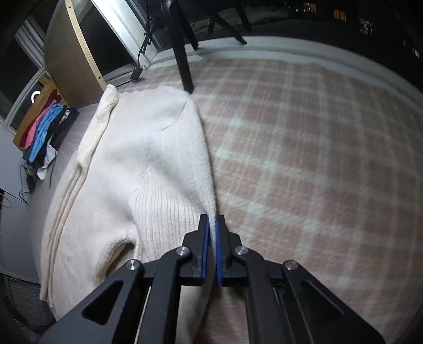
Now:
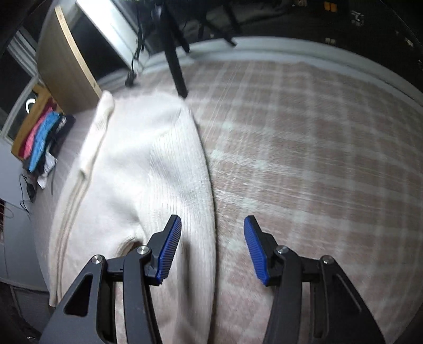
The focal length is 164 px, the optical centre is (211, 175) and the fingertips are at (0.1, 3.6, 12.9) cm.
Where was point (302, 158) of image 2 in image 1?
[315, 161]
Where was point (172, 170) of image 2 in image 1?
[171, 166]
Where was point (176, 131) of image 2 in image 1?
[179, 125]
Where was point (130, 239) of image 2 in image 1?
[122, 240]
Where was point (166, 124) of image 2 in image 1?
[169, 118]
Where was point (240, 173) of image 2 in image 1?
[247, 174]
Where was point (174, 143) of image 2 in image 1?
[176, 138]
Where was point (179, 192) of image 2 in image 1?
[180, 191]
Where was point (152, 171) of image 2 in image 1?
[150, 167]
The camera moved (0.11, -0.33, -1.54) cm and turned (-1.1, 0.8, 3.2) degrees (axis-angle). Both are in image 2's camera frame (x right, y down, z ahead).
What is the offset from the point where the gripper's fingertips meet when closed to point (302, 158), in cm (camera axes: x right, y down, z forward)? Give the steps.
Same point in image 1: (315, 161)
Lens distortion: too large to triangulate
Depth by eye ≈ 13.5 cm
Right of the camera ≈ 8.5 cm
Down from the camera ≈ -1.6 cm
Offset = (right, down, depth) − fingertips = (8.5, -1.6, 13.5) − (0.1, 3.6, 12.9) = (8.4, -5.2, 0.6) cm
Between the fingers? no
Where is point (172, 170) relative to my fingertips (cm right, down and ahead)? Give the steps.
Same point in image 1: (171, 166)
Lens distortion: small
With the camera's turn undone = (171, 166) rotated by (1.1, -0.8, -3.2) degrees = (168, 165)
Disparity in y = 165 − 170 = -5 px, too small to triangulate
Depth by eye ≈ 16.7 cm
Right of the camera = (x − centre x) × depth ÷ focal length = (172 − 211) × 16.7 ÷ 164 = -4.0 cm
Down from the camera = (y − centre y) × depth ÷ focal length = (170 − 175) × 16.7 ÷ 164 = -0.5 cm
Offset = (right, down, depth) − fingertips = (-4.0, -0.5, 16.7) − (0.1, 3.6, 12.9) = (-4.1, -4.1, 3.8) cm
Between the fingers? no
